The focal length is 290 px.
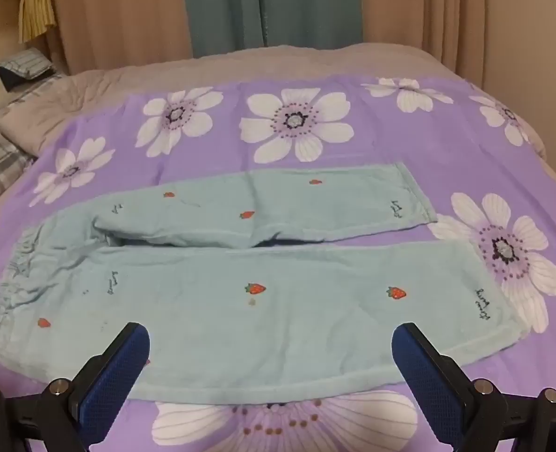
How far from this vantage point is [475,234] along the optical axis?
348 mm

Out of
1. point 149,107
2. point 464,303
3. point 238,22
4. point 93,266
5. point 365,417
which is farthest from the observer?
point 238,22

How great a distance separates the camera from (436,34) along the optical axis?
108.2 cm

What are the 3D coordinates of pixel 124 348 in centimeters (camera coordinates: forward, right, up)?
(8.1, -5.2, -4.1)

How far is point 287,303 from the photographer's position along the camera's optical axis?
29.8 cm

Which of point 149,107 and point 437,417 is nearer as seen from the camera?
point 437,417

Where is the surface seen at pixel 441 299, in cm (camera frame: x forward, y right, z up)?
(27.6, 18.2, -7.8)

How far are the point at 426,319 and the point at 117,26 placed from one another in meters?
1.731

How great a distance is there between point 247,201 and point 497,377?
0.409 meters

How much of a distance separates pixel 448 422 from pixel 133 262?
1.211 ft

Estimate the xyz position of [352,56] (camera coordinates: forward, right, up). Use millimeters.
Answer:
(987, 297, 677)

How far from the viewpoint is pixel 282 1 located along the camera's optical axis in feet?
3.412

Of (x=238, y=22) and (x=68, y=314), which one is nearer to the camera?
(x=68, y=314)

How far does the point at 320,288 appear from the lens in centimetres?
30.9

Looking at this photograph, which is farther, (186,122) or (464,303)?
(186,122)

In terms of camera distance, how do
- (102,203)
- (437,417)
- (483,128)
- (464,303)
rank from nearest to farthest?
(437,417) → (464,303) → (102,203) → (483,128)

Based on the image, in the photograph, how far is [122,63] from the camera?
122.4 centimetres

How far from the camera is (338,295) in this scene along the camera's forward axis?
0.299 m

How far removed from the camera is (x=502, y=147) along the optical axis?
498 millimetres

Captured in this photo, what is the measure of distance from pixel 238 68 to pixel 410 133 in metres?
0.733

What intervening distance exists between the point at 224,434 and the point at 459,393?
21.1cm

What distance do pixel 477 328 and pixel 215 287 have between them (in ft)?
0.980

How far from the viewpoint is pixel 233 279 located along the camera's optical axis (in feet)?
1.075
